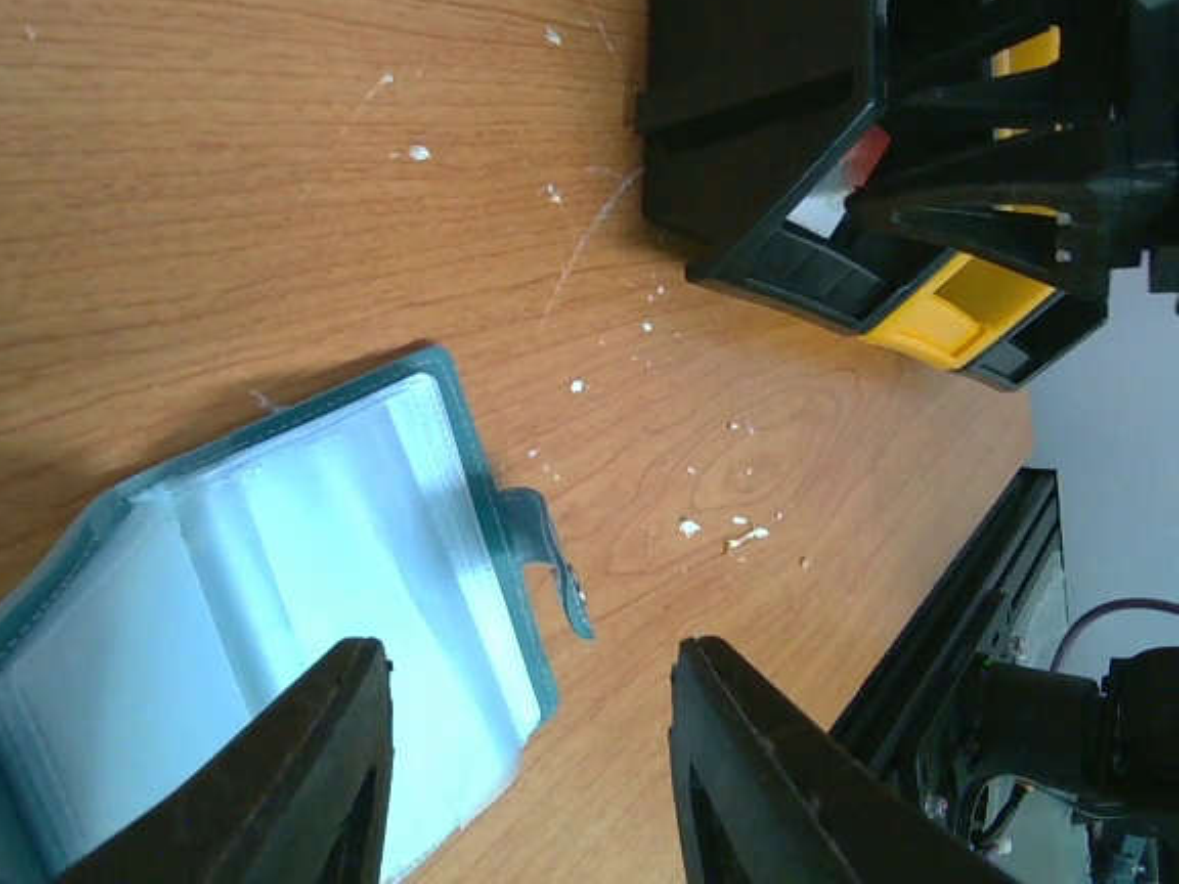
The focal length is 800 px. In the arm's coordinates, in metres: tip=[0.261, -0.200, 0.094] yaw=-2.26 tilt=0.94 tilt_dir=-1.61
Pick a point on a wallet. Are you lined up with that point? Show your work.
Wallet: at (348, 516)
Spot straight below the gripper: (240, 612)
Error right in the picture ≈ 0.021 m
Error up in the picture ≈ 0.016 m
Picture right, in the arm's axes = (cos(yaw), sin(yaw)) = (cos(-2.26), sin(-2.26)) = (-0.636, -0.772)
Picture up, in the arm's axes = (-sin(yaw), cos(yaw)) = (0.772, -0.636)
Move = error right * picture right + error up * picture up = 0.021 * (-0.636, -0.772) + 0.016 * (0.772, -0.636) = (-0.001, -0.026) m
Target = tip + move = (0.261, -0.200) + (-0.001, -0.026) = (0.260, -0.226) m
Distance to move = sqrt((-0.001)^2 + (-0.026)^2) = 0.026 m
Lined up (within 0.02 m)? 0.026 >= 0.02, so no
